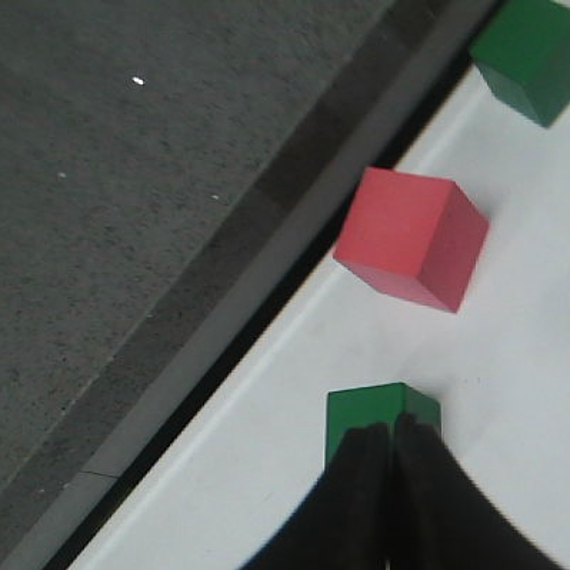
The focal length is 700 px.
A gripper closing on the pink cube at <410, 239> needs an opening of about 8.1 centimeters.
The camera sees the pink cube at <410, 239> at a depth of 38.3 centimeters.
